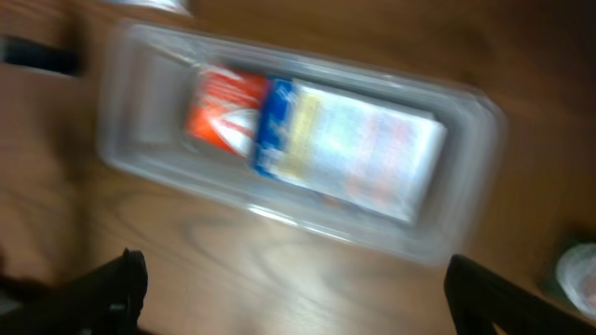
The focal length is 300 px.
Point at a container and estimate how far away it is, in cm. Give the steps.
Position in the image: (158, 55)
Edges: (102, 102), (487, 185)
Span in pixels = sqrt((487 - 102)^2 + (185 - 102)^2) = 394 px
Real span ≈ 46.4 cm
Depth = focal length * real span / span in pixels = 300 * 46.4 / 394 = 35.3 cm
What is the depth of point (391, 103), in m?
0.30
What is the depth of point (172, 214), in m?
0.39
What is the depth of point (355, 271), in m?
0.35
